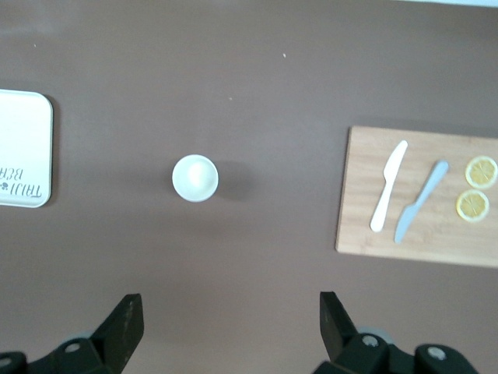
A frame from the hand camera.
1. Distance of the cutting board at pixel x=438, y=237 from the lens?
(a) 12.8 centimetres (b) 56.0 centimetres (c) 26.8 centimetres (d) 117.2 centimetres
(b)
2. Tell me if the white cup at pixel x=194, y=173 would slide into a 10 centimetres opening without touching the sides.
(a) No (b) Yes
(b)
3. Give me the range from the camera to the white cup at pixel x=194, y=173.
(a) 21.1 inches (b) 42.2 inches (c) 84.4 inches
(a)
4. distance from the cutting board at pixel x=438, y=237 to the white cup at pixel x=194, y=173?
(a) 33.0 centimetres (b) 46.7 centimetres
(b)
